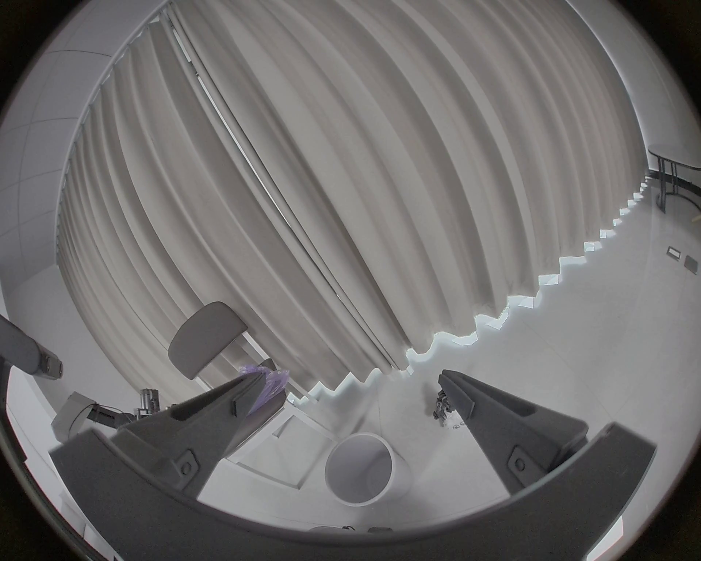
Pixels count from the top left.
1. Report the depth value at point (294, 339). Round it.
I'd estimate 35 inches.
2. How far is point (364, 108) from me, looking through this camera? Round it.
I'd estimate 19 inches.
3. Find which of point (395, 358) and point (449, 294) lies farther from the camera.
Farther: point (395, 358)
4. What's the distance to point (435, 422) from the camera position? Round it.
It's about 23 inches away.
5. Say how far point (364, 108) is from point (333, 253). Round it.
Roughly 20 inches.
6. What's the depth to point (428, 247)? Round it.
About 26 inches.
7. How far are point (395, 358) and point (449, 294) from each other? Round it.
I get 15 inches.
